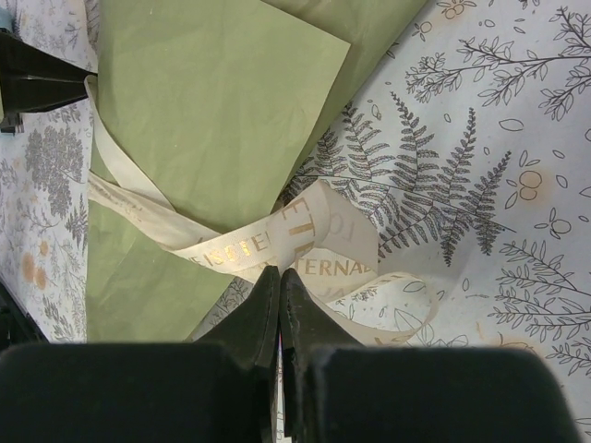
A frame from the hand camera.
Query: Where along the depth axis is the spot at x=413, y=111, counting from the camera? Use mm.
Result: That's 214 mm.
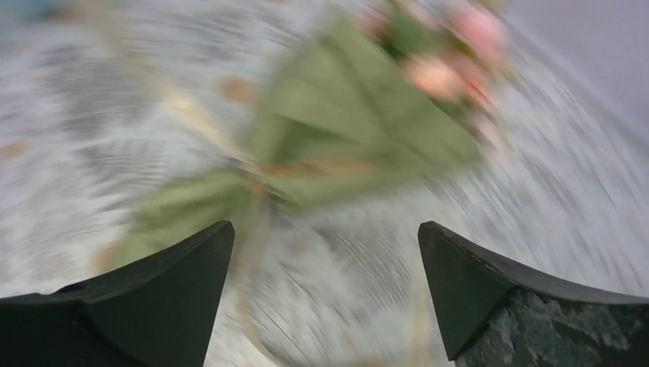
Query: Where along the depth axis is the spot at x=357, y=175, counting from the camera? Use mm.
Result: That's 338 mm.
